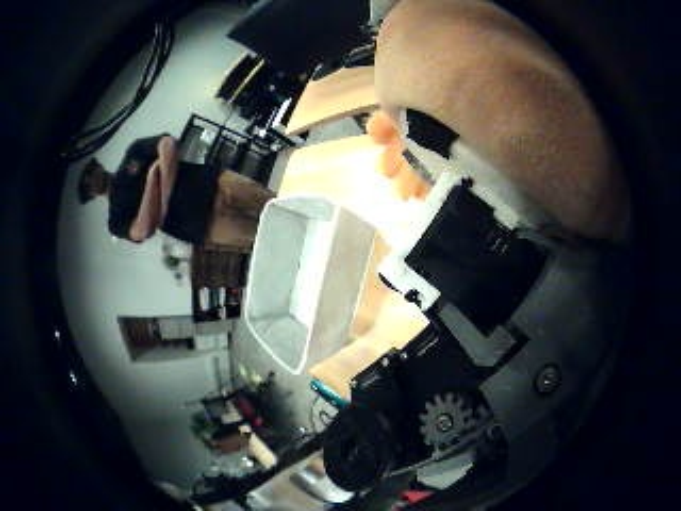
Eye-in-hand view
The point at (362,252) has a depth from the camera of 33.1 cm.
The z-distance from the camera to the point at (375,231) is 35.9 cm.
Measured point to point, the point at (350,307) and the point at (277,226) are 27.0 cm apart.
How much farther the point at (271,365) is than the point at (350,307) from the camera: 145.7 cm.
